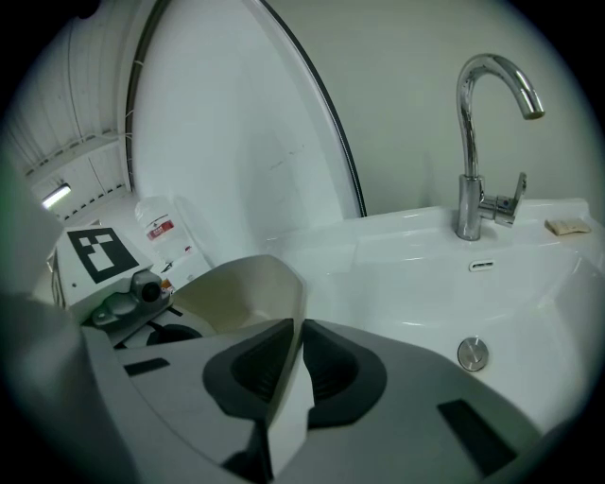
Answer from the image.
- Depth estimate for pixel column 364, row 199, please.
- 40.9 centimetres.
- Taking depth into account, what's the distance between pixel column 232, row 279 and pixel column 423, row 198?
- 51.1 centimetres.
- the depth at pixel column 232, row 279?
- 24.2 centimetres.
- Need depth of pixel column 233, row 164 from the camera.
- 39.9 centimetres.
- Looking at this photo, is pixel column 181, row 262 or pixel column 423, row 198 farther from where the picture was taken?
- Pixel column 181, row 262.
